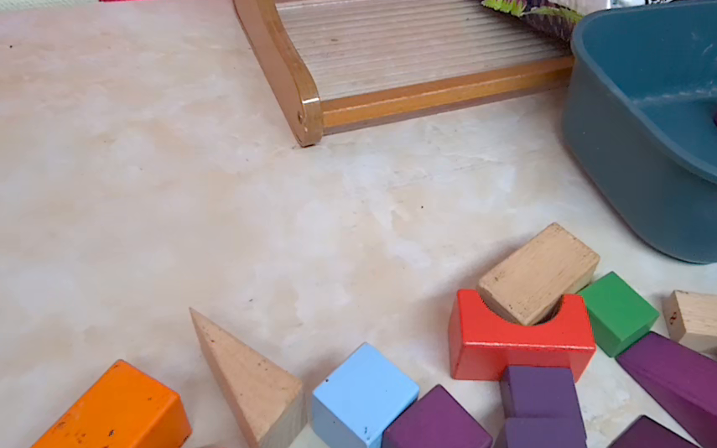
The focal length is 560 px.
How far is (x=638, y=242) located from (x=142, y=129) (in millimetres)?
299

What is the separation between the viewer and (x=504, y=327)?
0.23 m

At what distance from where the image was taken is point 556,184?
0.34 m

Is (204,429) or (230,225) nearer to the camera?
(204,429)

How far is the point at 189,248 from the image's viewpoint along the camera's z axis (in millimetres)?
295

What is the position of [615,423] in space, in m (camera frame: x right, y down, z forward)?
(0.113, 0.082, 0.232)

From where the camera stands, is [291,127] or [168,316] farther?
[291,127]

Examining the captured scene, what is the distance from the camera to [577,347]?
22.6 cm

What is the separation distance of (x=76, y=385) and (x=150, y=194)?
0.361 ft

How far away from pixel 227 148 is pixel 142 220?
6.8cm

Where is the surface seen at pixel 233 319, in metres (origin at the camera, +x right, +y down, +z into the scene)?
(-0.057, 0.042, 0.267)

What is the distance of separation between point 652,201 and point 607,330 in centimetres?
7.6

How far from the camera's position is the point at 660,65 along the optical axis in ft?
1.22

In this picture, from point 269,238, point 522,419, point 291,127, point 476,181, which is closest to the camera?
point 522,419

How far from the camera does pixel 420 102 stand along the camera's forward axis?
35.6 centimetres

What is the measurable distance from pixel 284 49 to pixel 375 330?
176mm

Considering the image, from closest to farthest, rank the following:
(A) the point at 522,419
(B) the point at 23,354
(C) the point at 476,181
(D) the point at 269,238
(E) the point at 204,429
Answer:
(A) the point at 522,419, (E) the point at 204,429, (B) the point at 23,354, (D) the point at 269,238, (C) the point at 476,181

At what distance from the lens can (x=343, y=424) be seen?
20.1 centimetres

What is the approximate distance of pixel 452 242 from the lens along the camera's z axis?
11.95 inches

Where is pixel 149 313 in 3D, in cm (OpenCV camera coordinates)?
(-9.5, 3.9, 26.8)

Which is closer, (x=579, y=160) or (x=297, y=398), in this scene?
(x=297, y=398)

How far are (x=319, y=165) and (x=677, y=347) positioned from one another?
21.4 centimetres

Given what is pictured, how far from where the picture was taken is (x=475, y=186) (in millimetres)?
334
